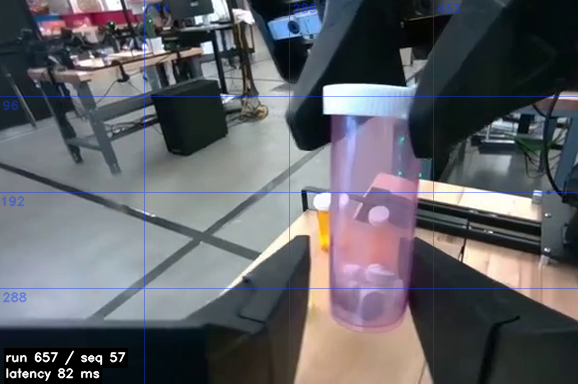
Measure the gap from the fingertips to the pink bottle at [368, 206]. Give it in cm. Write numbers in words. three centimetres
